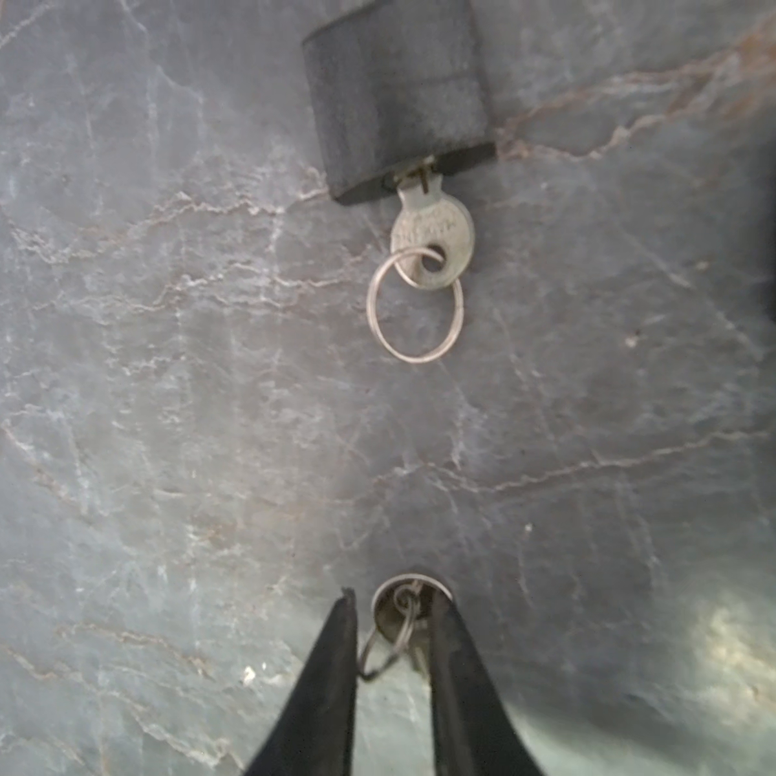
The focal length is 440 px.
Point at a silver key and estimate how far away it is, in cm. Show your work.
Location: (434, 219)
Edges: (391, 231), (473, 231)
Size in the image = 473 - 391 = 82 px
Actual size ≈ 1.6 cm
Depth = focal length * actual size / size in the image = 440 * 1.6 / 82 = 8.6 cm
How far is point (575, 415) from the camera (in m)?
0.083
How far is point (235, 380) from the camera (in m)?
0.113
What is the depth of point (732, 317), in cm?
7.2
